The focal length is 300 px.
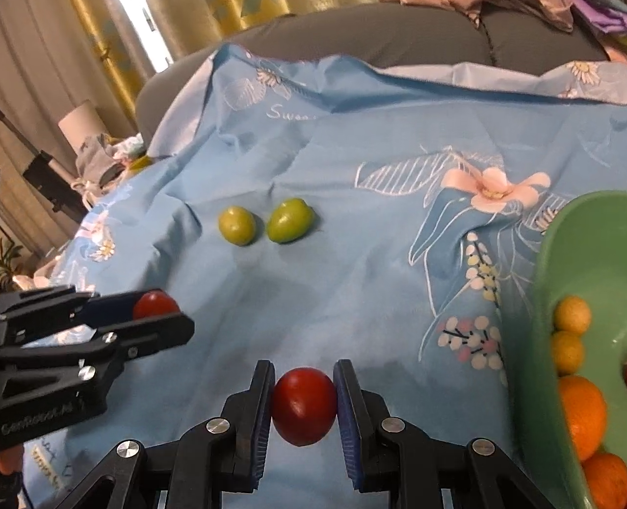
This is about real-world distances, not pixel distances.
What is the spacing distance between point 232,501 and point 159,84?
760 mm

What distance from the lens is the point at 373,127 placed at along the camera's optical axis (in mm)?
398

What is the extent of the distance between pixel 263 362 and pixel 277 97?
518 millimetres

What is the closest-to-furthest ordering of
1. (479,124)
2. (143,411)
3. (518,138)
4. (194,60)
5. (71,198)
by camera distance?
1. (143,411)
2. (518,138)
3. (479,124)
4. (194,60)
5. (71,198)

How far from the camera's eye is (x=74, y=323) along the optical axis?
0.131 m

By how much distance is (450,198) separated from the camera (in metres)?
0.211

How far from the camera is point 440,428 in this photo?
4.54 inches

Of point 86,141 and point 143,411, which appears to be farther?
point 86,141

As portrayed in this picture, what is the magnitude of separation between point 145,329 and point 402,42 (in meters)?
0.553

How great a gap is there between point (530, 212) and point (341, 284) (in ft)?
0.541

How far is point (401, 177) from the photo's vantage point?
25.8 centimetres

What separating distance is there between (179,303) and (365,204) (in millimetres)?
192

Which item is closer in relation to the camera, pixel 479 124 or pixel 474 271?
pixel 474 271

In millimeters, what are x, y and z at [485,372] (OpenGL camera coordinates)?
(81, -52, -116)

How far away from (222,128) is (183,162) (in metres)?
0.089

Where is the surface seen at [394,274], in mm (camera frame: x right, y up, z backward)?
(58, -14, -212)

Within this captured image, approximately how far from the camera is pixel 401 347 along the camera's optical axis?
170mm

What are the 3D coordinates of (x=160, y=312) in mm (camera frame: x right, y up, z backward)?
(-83, -30, -146)

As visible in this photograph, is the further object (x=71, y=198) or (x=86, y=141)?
(x=71, y=198)

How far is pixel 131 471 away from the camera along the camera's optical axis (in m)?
0.048

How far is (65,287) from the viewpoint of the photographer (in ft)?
0.477

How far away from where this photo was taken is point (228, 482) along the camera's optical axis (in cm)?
5.8

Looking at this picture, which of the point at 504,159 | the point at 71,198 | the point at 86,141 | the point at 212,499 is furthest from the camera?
the point at 71,198
